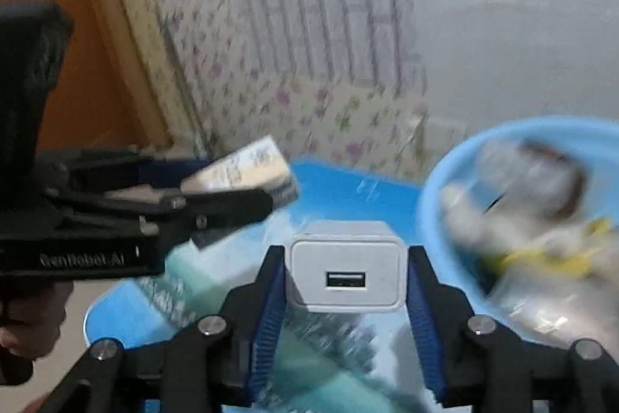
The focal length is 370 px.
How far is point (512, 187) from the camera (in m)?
0.180
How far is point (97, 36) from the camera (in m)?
1.607
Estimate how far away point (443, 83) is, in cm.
85.7
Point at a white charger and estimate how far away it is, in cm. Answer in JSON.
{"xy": [342, 267], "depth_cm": 10.8}
